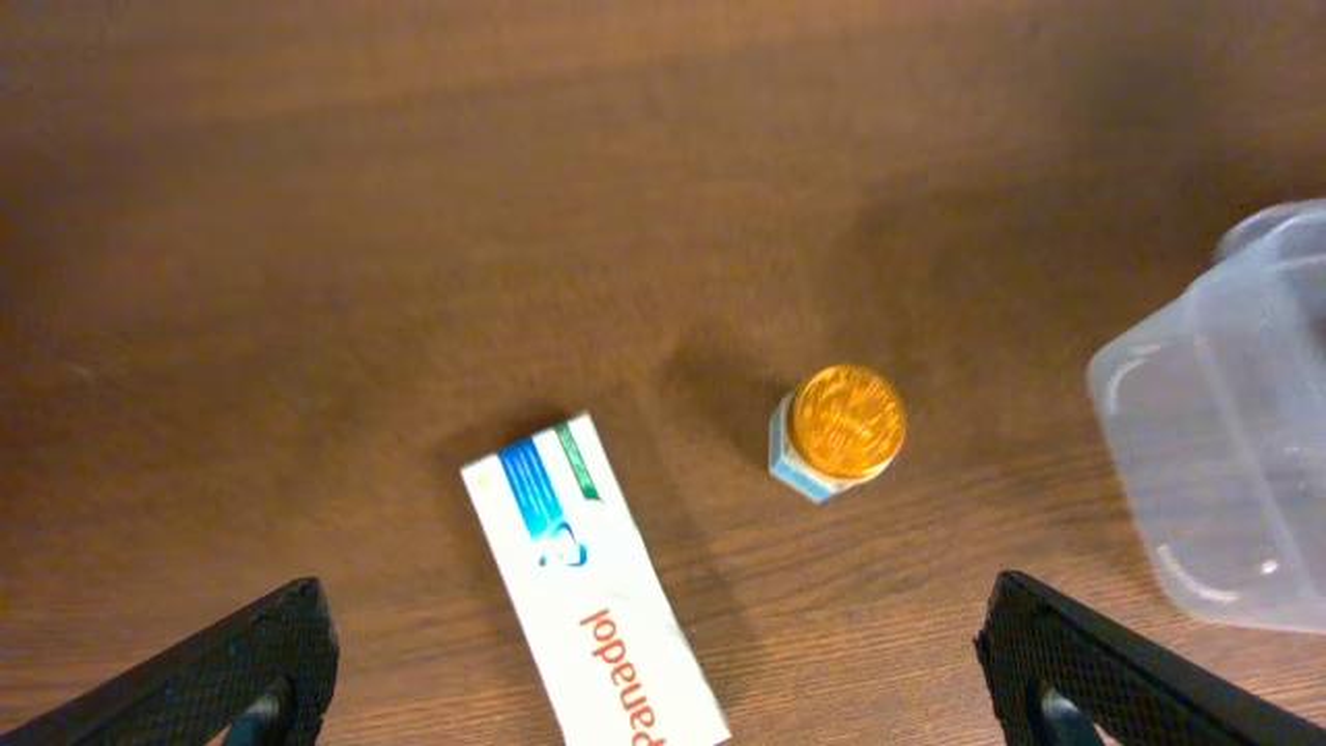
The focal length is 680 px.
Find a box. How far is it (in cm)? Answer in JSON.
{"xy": [618, 670], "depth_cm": 22.3}
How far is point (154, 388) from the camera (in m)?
0.29
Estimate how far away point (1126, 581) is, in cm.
26.3
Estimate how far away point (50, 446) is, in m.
0.28
